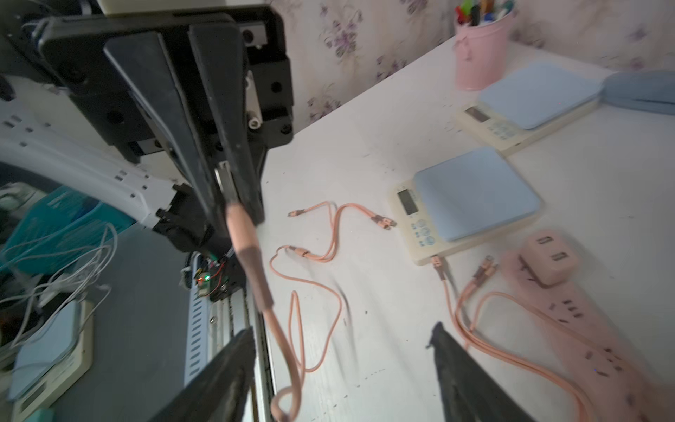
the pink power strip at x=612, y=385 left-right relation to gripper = right
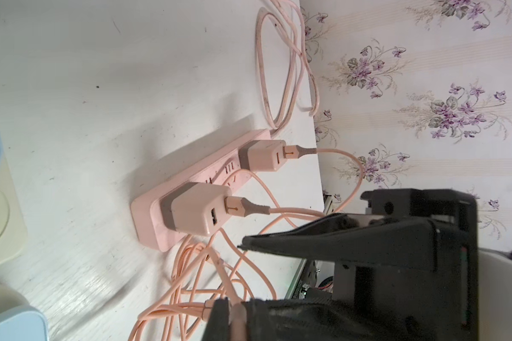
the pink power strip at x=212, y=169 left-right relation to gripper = left
